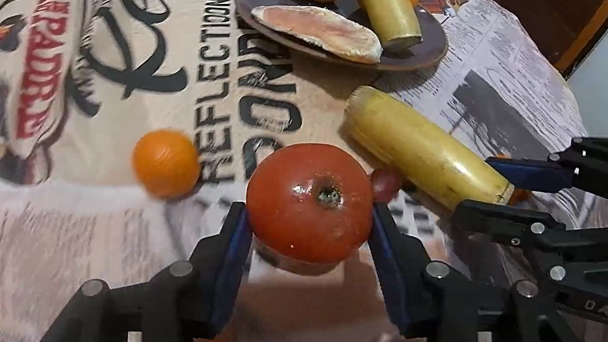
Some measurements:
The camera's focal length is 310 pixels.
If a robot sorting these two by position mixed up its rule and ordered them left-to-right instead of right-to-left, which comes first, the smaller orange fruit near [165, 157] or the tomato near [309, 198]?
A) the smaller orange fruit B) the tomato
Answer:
A
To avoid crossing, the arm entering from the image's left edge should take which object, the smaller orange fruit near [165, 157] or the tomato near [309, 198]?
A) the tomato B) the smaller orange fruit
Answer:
B
